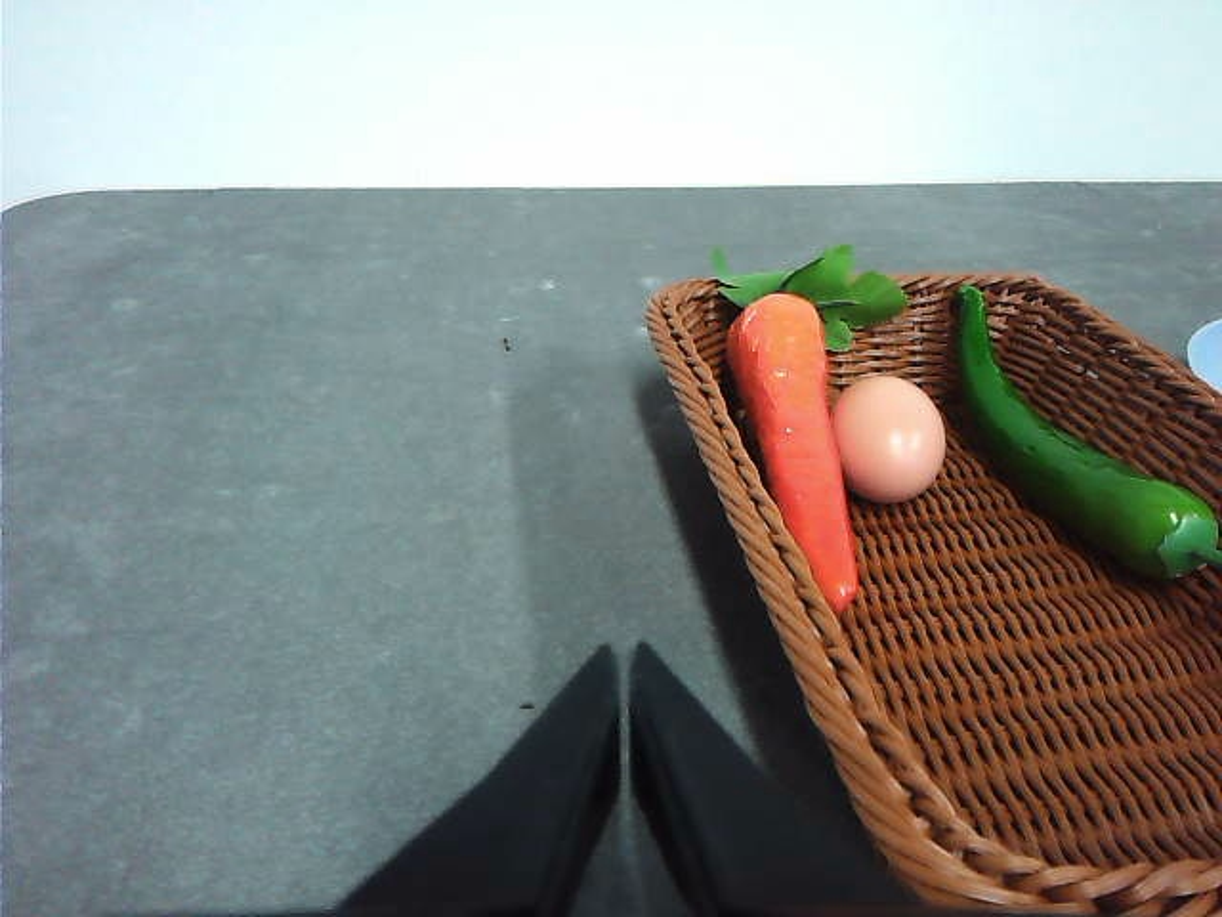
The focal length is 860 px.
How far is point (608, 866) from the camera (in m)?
0.224
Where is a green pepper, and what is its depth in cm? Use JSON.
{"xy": [1142, 520], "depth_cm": 28.6}
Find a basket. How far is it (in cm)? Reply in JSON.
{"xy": [1012, 696], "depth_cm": 26.2}
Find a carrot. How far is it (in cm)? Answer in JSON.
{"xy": [774, 348], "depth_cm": 33.5}
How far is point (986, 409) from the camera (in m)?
0.363
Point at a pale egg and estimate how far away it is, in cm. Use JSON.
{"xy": [888, 428], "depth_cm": 31.9}
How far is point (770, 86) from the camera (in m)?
0.682
